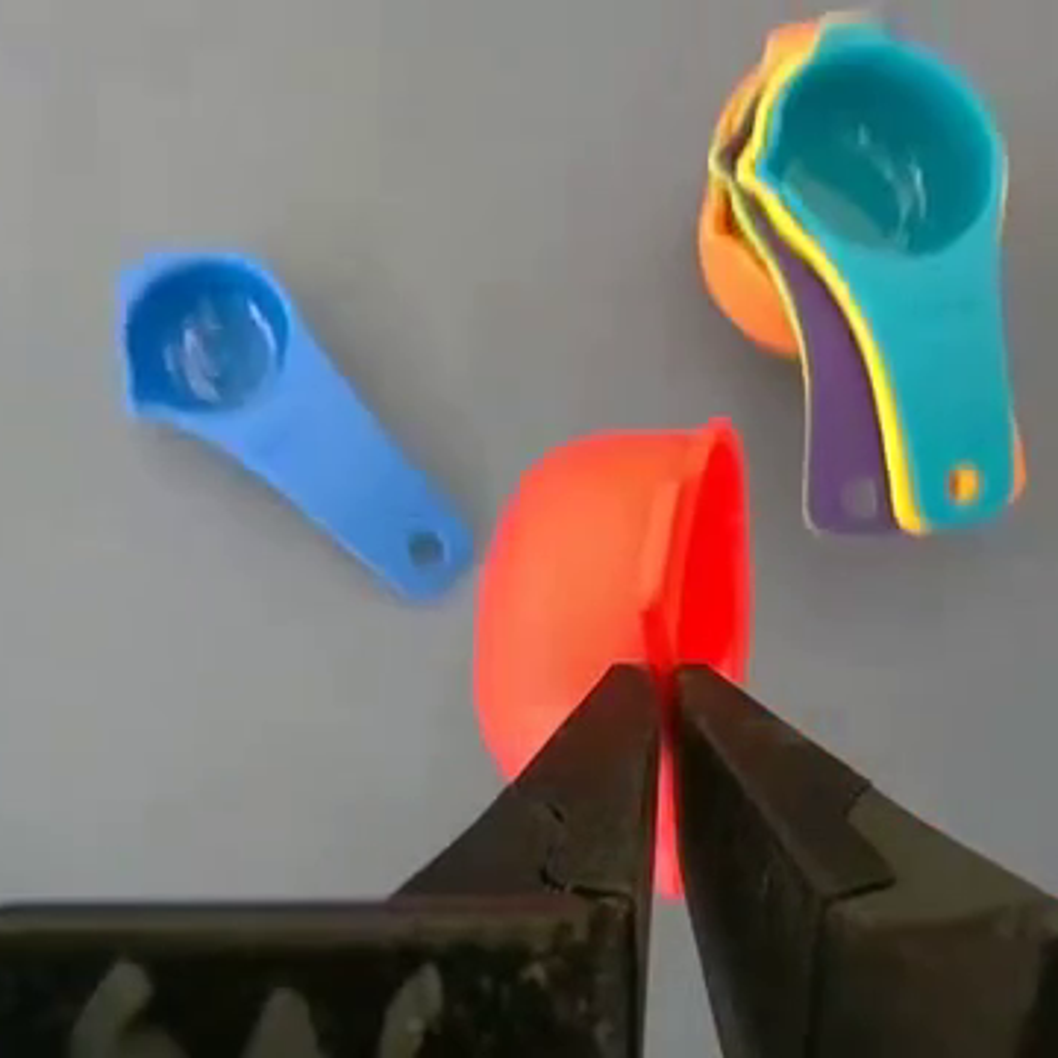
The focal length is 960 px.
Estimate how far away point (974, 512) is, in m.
0.262
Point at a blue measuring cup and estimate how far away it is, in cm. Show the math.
Position in the image: (230, 371)
Edges: (123, 290), (462, 518)
Size in pixels = sqrt((462 - 123)**2 + (518 - 290)**2) = 409 px
True size ~ 12.4 cm
Depth = focal length * true size / size in pixels = 960 * 12.4 / 409 = 29.1 cm
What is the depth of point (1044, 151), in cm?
34.2
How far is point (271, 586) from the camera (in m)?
0.313
